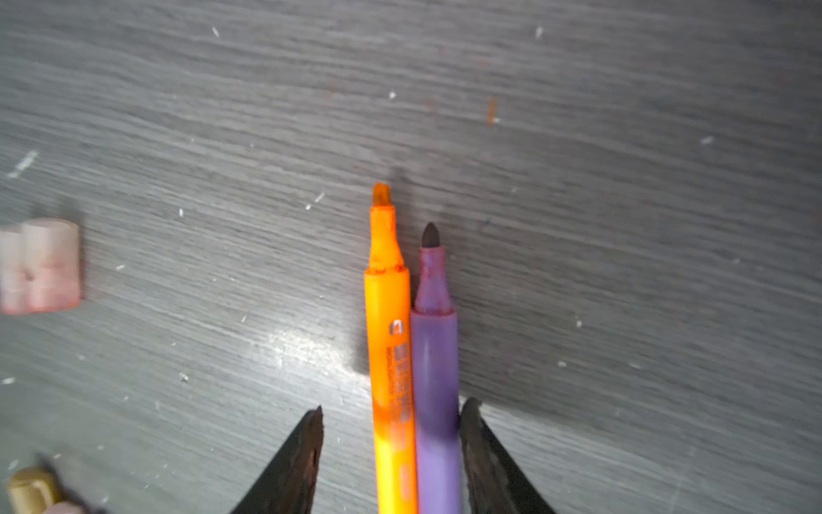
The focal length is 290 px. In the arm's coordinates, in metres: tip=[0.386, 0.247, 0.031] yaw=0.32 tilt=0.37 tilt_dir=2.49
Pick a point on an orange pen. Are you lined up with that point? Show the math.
Orange pen: pixel (388, 348)
Spot straight below the gripper: (391, 421)
Offset right in the picture ≈ -0.001 m
Offset up in the picture ≈ 0.023 m
Picture right, in the arm's axes = (cos(yaw), sin(yaw)) = (cos(0.32), sin(0.32)) = (0.949, 0.315)
Picture up, in the arm's axes = (-sin(yaw), cos(yaw)) = (-0.315, 0.949)
Move = offset right × picture right + offset up × picture up = -0.001 × (0.949, 0.315) + 0.023 × (-0.315, 0.949) = (-0.008, 0.022) m
Goal = tip + move = (0.386, 0.247) + (-0.008, 0.022) = (0.378, 0.269) m
Length of the move = √((-0.008)² + 0.022²) = 0.023 m
Lined up (within 0.02 m)? 0.023 ≥ 0.02, so no
